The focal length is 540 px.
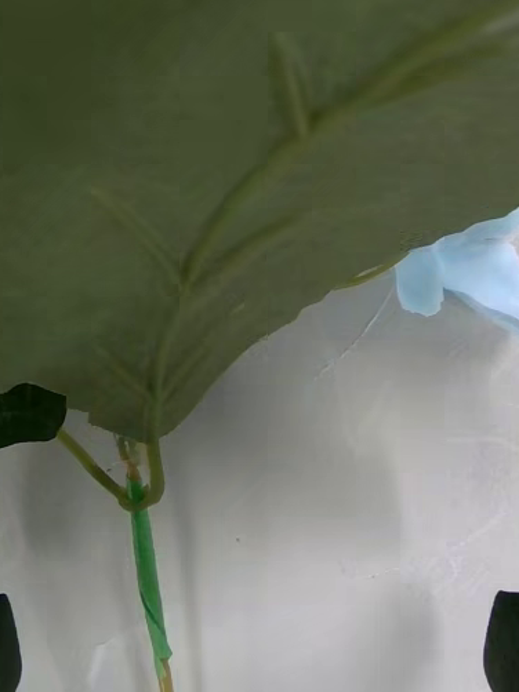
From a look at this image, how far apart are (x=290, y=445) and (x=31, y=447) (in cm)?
5.5

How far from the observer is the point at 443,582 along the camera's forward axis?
0.407 feet

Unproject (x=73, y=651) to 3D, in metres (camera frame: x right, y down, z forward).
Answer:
(-0.041, 0.068, 0.118)

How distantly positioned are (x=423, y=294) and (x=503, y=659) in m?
0.07

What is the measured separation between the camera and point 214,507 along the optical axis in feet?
0.39

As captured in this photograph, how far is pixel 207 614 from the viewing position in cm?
12.0

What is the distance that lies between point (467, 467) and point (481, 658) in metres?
0.05

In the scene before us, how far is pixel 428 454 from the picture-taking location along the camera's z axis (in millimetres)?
120

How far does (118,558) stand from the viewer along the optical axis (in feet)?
0.38

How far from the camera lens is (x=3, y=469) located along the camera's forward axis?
4.43 inches

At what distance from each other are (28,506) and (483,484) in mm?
100

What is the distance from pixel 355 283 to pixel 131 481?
6.3 centimetres

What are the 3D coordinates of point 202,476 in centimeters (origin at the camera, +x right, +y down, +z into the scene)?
(-1.2, 2.8, 11.6)

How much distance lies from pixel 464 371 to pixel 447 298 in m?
0.02

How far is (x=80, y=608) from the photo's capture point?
0.12 meters

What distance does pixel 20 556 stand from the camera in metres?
0.12

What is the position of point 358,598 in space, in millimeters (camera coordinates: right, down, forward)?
(22, 57, 123)

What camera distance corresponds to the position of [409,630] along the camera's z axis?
0.12 metres
